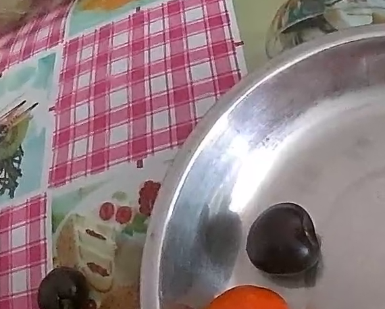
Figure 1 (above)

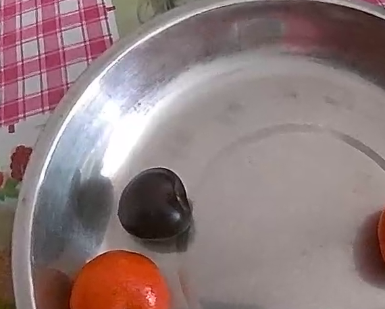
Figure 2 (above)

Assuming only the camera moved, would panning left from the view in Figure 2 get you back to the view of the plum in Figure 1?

Yes.

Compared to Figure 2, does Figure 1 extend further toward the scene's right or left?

Left.

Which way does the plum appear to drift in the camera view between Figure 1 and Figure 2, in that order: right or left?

Left.

